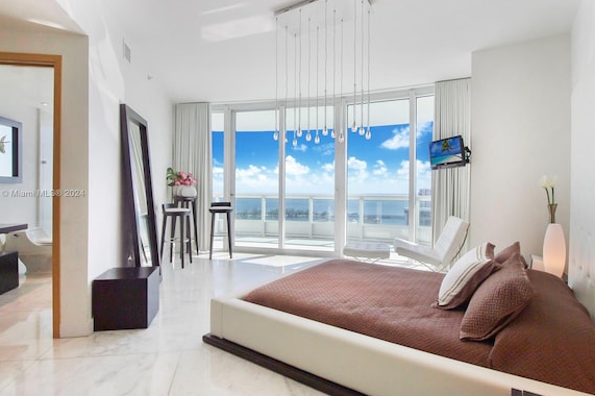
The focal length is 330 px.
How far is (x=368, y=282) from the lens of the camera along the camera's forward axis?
8.08 feet

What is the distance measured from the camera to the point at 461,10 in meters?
2.90

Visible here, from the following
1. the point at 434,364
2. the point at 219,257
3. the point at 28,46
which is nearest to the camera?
the point at 434,364

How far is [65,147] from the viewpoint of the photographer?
239 centimetres

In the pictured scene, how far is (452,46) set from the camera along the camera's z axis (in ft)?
11.9

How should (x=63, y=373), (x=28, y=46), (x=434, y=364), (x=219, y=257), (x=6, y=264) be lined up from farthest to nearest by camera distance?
(x=219, y=257)
(x=6, y=264)
(x=28, y=46)
(x=63, y=373)
(x=434, y=364)

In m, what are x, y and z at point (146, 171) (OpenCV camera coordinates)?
(-1.76, -0.31, 3.74)

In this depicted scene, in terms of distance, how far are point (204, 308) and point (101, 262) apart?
99cm

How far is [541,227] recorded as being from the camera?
345cm

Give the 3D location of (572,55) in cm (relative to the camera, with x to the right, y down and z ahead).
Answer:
(248, -129, 305)

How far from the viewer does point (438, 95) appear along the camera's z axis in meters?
4.75

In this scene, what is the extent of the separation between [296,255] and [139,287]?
10.9 feet

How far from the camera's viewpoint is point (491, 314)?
5.04 feet

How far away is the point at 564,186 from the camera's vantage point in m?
3.30

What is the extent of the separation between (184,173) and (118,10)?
9.35 ft

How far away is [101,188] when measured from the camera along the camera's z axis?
2677 mm

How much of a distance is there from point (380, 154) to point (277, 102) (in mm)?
1986

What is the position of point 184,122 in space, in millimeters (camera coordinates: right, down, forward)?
(-2024, -1356, 5780)

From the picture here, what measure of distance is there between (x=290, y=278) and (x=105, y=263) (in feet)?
5.29

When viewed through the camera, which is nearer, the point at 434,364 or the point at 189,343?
the point at 434,364

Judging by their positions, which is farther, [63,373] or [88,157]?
[88,157]

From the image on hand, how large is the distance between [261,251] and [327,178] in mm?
1746
